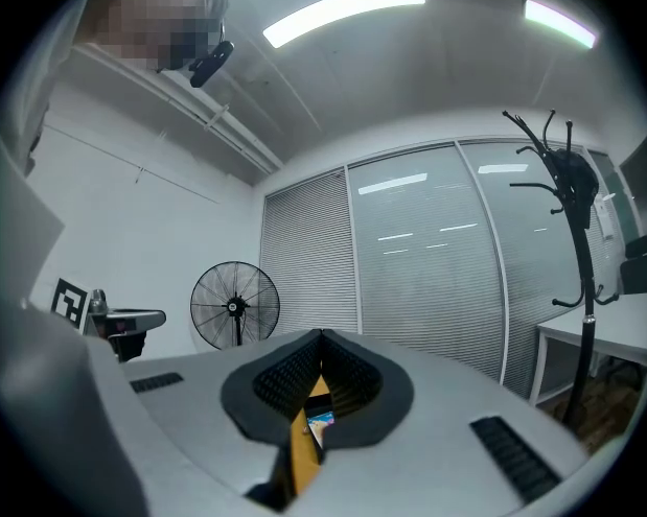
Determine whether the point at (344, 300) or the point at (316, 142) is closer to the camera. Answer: The point at (344, 300).
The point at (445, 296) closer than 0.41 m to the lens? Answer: no
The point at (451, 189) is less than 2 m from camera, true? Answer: yes
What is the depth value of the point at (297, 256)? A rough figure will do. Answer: 1.5 m from the camera.
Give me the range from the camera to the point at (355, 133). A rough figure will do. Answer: Roughly 1.5 m.
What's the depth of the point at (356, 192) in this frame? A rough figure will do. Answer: Looks like 1.4 m.
